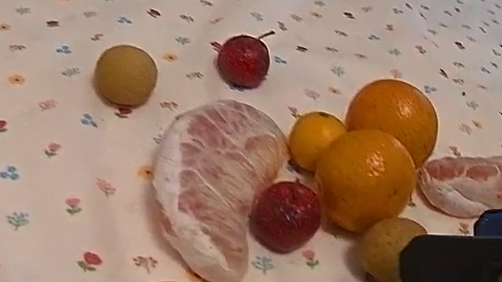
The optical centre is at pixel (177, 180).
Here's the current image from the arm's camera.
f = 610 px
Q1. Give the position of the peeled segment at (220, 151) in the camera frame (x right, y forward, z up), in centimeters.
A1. [2.0, 22.6, 0.7]

